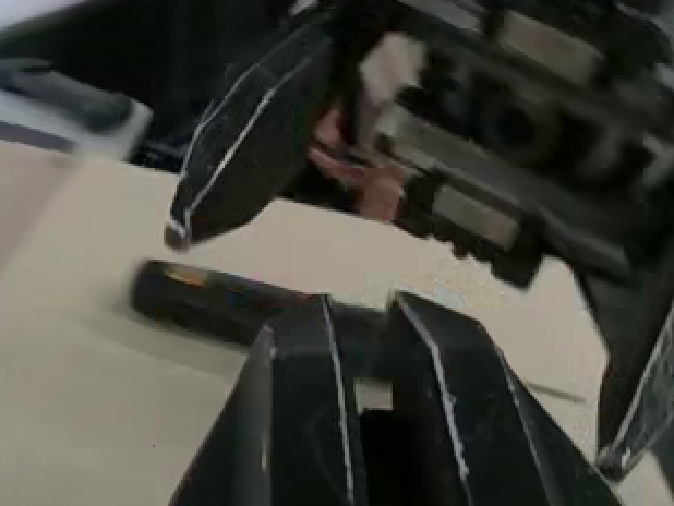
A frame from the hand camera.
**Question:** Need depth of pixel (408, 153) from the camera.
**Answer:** 18.2 centimetres

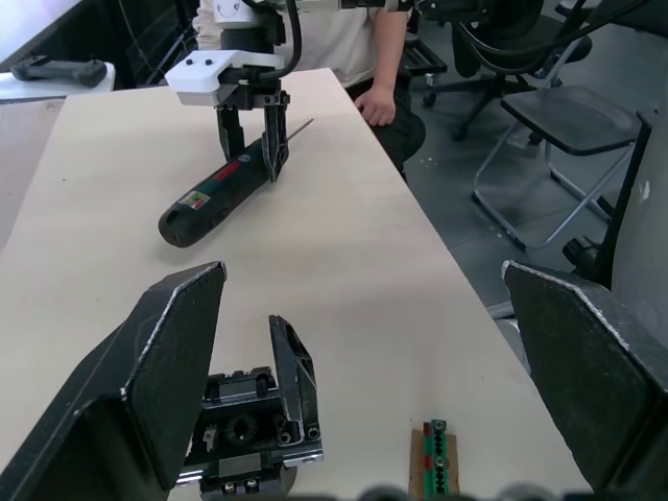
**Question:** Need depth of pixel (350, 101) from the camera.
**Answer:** 55.8 centimetres

